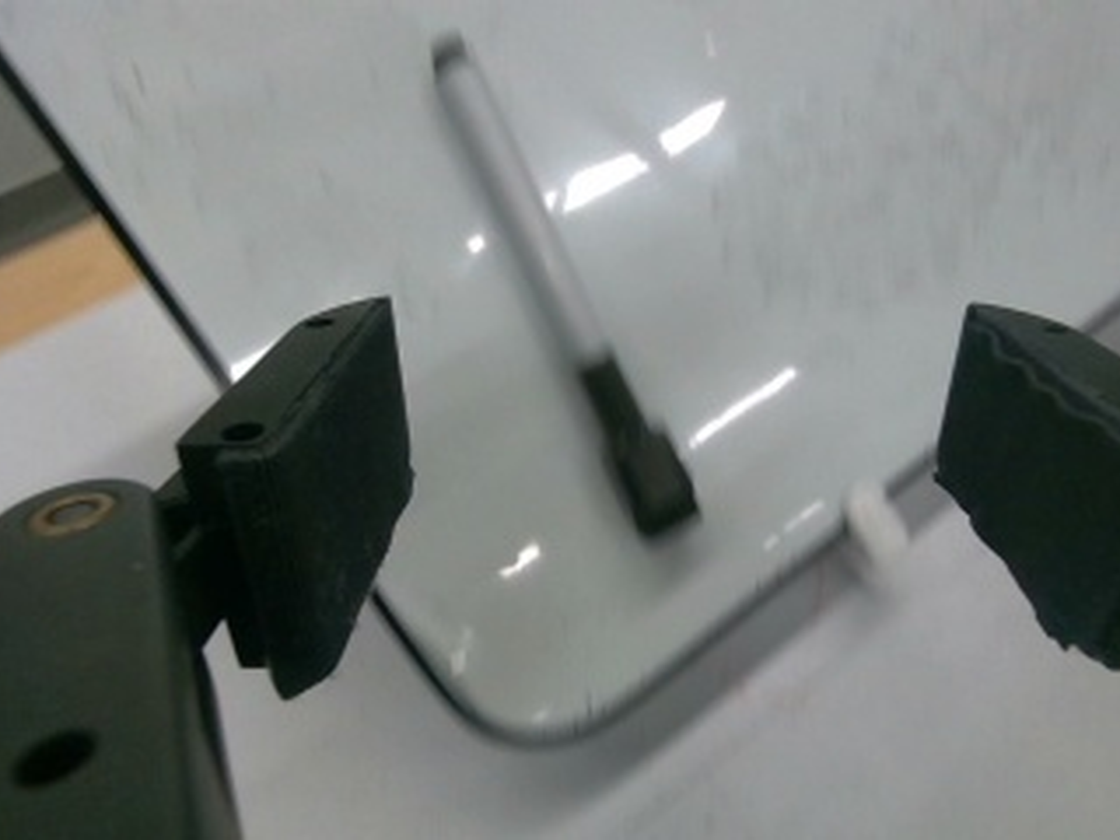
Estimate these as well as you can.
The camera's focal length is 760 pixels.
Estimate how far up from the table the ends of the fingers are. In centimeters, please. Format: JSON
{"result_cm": 13.4}

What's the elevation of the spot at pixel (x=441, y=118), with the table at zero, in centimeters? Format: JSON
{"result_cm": 12.2}

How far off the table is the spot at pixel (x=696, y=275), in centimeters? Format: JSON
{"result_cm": 8.2}

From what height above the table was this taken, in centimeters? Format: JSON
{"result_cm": 22.1}

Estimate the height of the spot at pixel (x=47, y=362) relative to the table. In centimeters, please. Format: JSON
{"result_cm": 0.0}

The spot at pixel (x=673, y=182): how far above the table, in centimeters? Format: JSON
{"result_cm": 9.7}

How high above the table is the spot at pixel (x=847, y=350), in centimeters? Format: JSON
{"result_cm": 5.6}

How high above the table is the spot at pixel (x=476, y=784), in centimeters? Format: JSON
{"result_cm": 0.0}

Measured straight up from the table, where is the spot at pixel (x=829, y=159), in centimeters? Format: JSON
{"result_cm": 8.7}

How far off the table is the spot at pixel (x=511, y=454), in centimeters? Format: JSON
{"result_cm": 7.4}

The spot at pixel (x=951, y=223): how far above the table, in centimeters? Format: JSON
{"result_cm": 6.5}

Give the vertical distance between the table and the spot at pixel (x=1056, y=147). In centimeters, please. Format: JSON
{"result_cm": 6.5}

